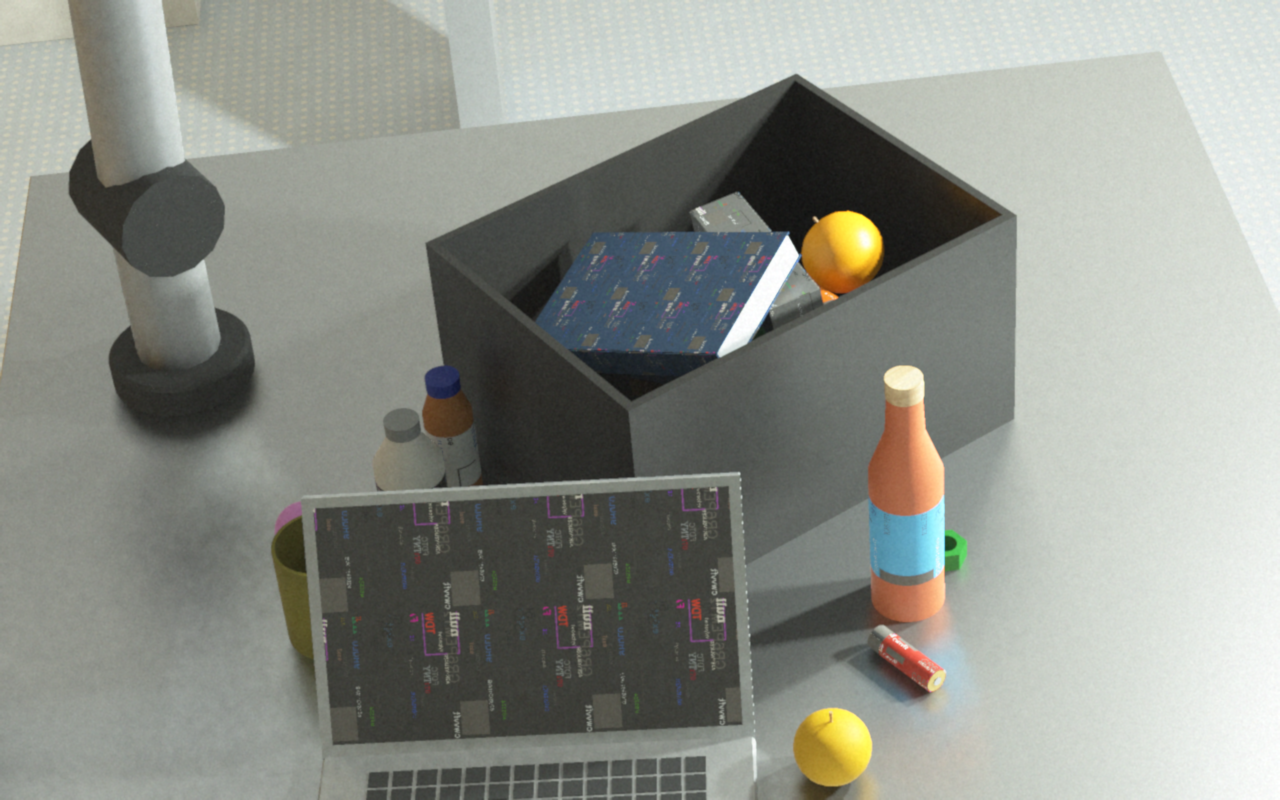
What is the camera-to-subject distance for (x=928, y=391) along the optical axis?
93.89 inches

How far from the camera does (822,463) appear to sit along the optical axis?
234.7 centimetres

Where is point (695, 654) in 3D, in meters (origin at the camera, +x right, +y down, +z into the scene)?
(0.043, 0.198, 2.169)

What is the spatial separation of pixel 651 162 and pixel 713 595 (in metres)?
0.480

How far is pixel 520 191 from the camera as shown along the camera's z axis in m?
2.815

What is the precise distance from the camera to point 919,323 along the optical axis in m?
2.333

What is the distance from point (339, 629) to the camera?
217.7 cm

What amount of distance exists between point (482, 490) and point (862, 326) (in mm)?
358

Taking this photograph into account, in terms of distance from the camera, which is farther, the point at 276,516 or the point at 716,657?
the point at 276,516

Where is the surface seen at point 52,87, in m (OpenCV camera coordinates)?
(-0.950, -0.506, 4.518)

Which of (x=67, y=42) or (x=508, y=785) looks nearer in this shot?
(x=508, y=785)

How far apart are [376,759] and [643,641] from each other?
0.230 metres

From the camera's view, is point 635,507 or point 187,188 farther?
point 187,188

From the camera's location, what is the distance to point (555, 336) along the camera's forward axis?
236.5cm

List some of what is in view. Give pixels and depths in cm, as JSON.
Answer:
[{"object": "book", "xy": [666, 298], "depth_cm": 233.4}, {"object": "battery", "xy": [906, 658], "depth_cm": 222.4}]

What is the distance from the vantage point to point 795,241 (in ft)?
8.647

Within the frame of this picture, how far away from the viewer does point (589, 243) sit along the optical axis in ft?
8.014

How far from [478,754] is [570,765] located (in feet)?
0.246
